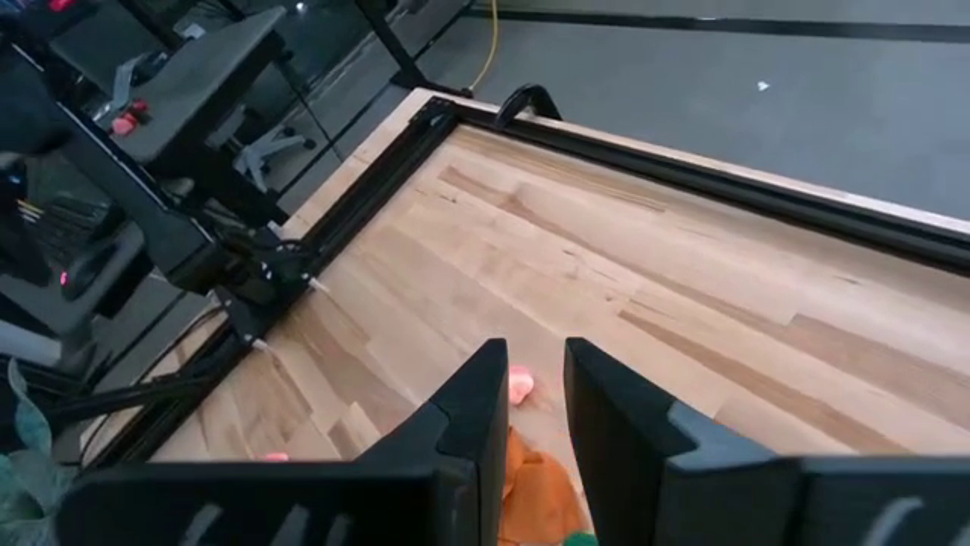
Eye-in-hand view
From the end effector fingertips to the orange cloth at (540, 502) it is 29.3 centimeters.
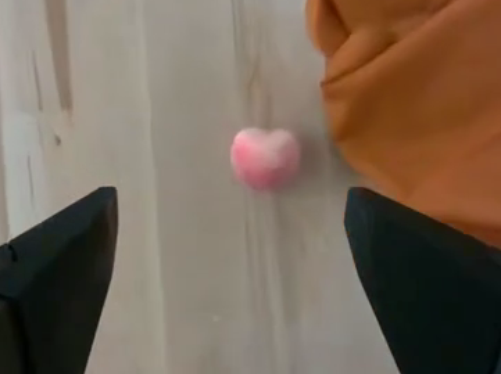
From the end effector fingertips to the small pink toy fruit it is 9.8 centimeters.
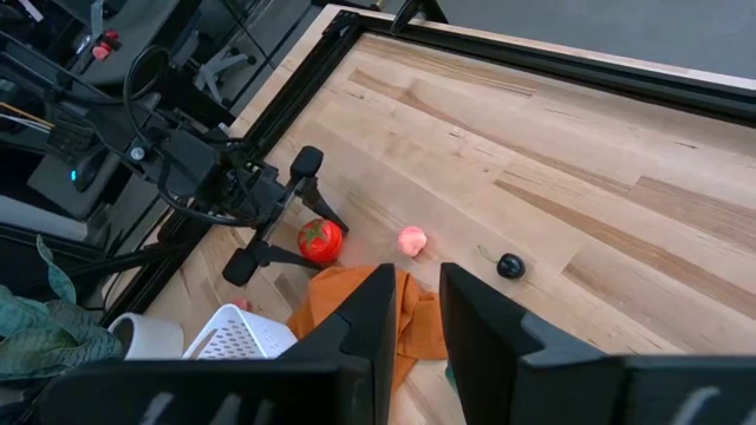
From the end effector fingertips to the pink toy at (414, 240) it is 30.9 centimeters.
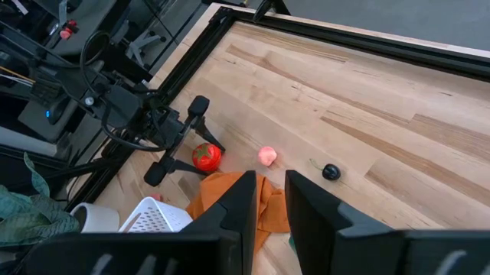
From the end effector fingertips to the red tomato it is 37.2 centimeters.
